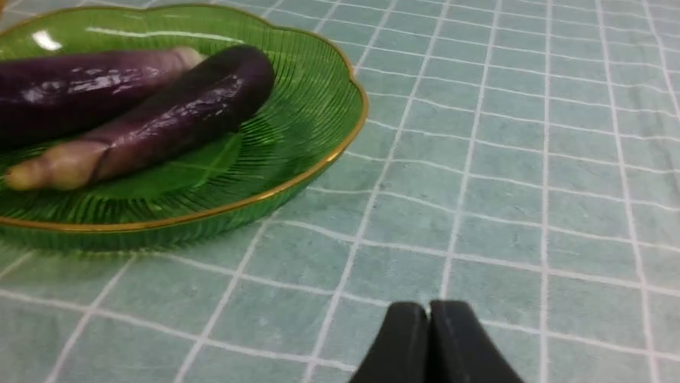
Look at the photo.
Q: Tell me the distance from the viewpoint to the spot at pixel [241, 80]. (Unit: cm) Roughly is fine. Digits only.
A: 42
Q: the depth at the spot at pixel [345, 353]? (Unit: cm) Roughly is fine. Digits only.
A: 30
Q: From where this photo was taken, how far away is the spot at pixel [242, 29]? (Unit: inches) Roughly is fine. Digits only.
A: 19
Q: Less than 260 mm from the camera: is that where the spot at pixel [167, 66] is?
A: No.
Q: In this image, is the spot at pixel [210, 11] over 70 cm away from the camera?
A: No.
